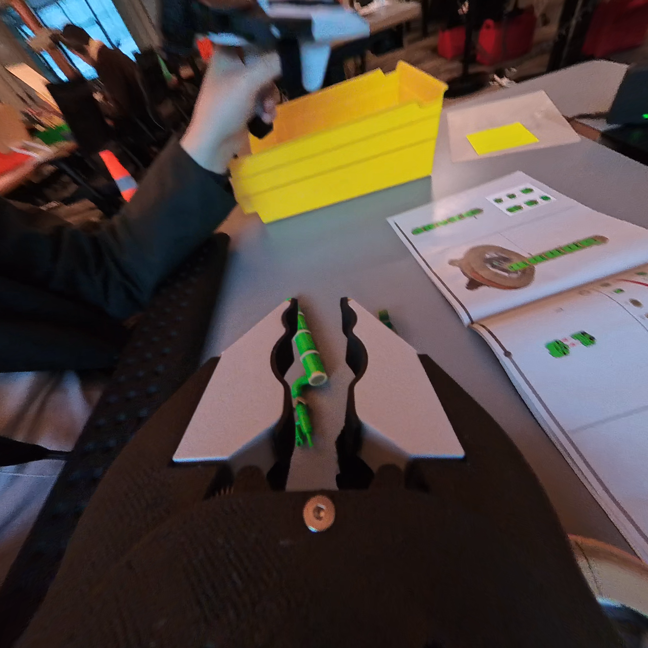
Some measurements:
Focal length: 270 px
Next, the distance between the counter at <315, 252> and the open booklet at <525, 280>. Reply in plain English.
Answer: Straight-line distance, the counter at <315, 252> to the open booklet at <525, 280>: 9.0 inches.
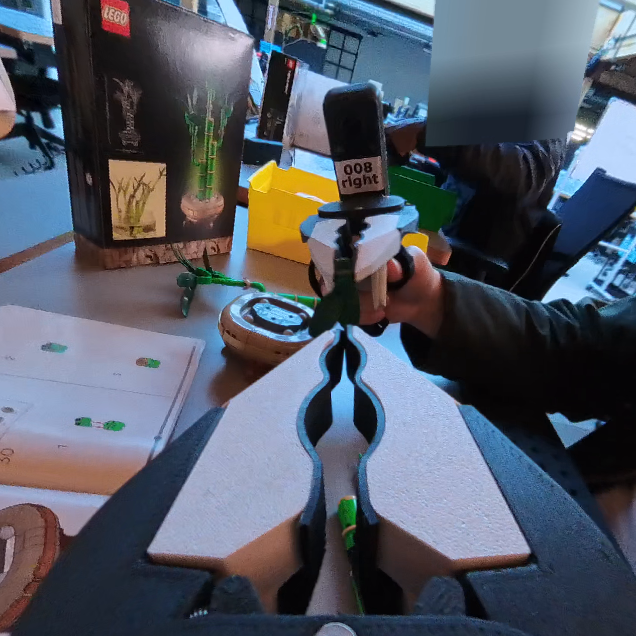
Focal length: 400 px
Next, the distance between the black set box at <152, 120> and the leaf at <335, 302>. Reply in plain English.
Answer: Straight-line distance, the black set box at <152, 120> to the leaf at <335, 302>: 13.9 inches.
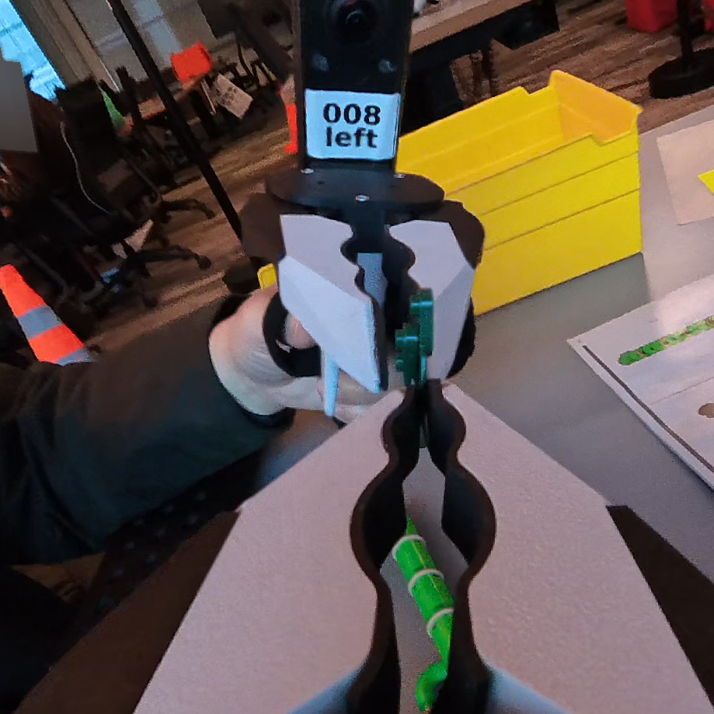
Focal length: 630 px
Next, the distance between the yellow bin at <541, 181> and the stalk at <425, 585>. Reply in plain English.
Answer: Straight-line distance, the yellow bin at <541, 181> to the stalk at <425, 585>: 11.4 inches.
